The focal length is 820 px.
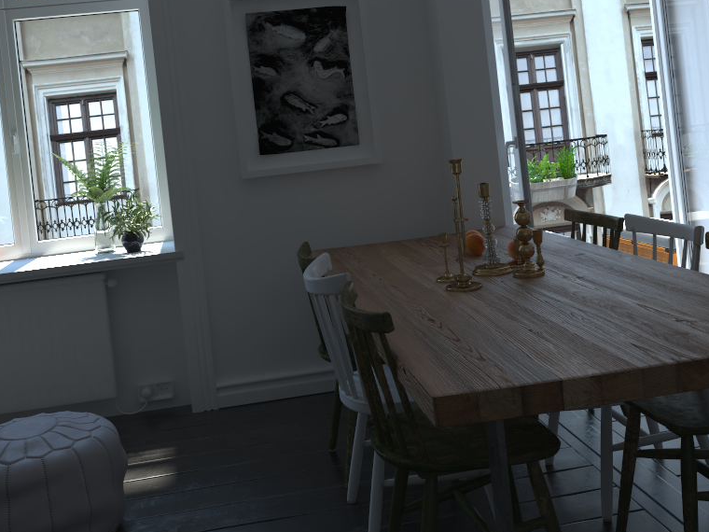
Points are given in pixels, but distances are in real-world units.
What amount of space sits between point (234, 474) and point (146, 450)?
1.77 feet

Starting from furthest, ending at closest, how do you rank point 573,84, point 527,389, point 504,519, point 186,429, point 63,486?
point 573,84 → point 186,429 → point 63,486 → point 504,519 → point 527,389

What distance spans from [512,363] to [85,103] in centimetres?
314

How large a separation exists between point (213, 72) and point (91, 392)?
5.30ft

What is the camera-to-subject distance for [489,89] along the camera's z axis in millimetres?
3856

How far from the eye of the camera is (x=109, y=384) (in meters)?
3.98

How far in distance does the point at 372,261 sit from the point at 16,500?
152cm

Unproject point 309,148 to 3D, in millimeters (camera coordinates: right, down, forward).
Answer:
(-219, -565, 3954)

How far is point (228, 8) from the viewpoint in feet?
12.3

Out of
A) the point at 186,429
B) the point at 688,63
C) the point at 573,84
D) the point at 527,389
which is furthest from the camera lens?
the point at 688,63

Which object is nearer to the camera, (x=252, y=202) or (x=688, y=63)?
(x=252, y=202)

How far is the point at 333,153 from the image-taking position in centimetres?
398

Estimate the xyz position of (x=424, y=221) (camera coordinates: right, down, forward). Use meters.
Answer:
(0.35, -0.22, 4.10)

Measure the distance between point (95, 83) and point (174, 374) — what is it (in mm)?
1556

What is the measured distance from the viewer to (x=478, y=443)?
214 centimetres

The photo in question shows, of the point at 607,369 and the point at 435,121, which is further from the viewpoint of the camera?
the point at 435,121

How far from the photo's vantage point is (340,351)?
253 cm

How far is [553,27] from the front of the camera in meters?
12.6

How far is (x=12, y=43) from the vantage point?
409 cm

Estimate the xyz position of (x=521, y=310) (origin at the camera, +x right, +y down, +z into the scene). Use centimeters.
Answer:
(45, 12, 230)

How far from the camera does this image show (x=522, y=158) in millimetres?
4034

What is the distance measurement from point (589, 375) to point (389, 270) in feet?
4.80

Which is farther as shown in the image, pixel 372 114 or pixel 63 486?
pixel 372 114
